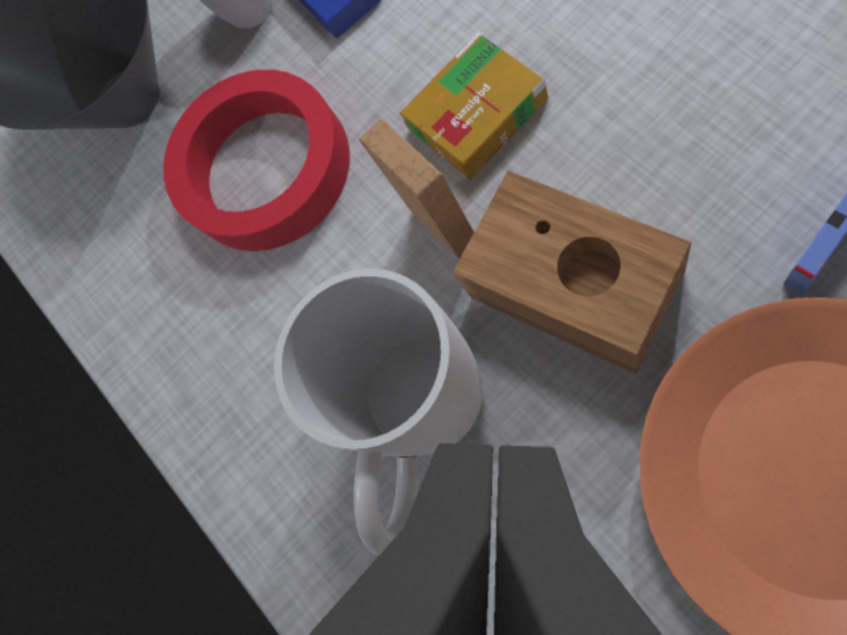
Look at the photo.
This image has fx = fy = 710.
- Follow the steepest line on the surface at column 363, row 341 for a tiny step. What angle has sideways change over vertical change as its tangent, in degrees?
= 5
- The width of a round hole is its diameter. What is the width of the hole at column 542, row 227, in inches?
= 0.3
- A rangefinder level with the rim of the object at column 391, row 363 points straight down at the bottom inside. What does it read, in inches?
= 3.4
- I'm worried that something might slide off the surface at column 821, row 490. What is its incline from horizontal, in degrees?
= 0
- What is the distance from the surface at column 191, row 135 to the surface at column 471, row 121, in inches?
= 6.6
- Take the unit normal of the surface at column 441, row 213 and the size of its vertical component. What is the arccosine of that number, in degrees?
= 90
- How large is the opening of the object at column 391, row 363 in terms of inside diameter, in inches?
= 2.7
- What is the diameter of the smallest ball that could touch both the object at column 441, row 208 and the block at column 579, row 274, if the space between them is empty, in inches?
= 0.4
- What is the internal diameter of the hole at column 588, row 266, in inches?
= 1.2
